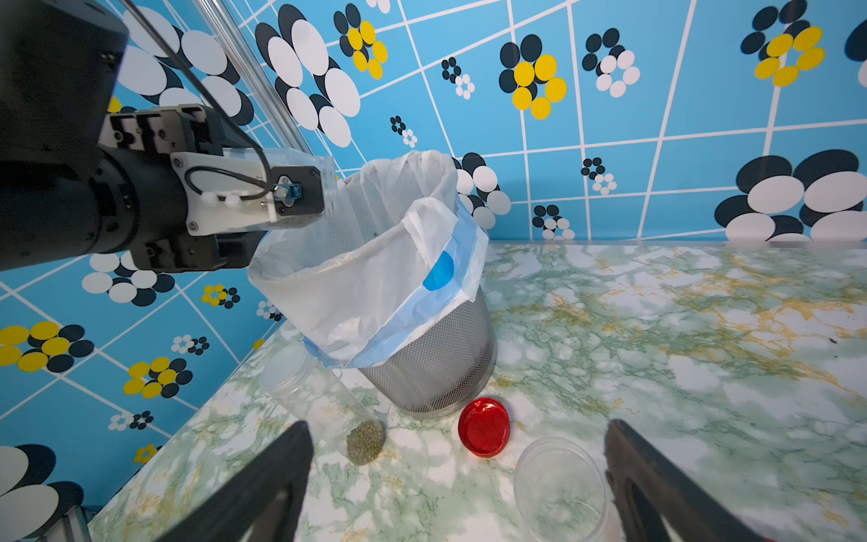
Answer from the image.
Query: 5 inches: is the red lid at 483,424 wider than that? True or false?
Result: False.
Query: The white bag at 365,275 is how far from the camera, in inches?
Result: 10.0 inches.
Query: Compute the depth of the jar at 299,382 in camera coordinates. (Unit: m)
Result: 0.315 meters.
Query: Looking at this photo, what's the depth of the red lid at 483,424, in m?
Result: 0.383 meters.
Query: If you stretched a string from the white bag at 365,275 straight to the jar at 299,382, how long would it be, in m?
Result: 0.150 meters.
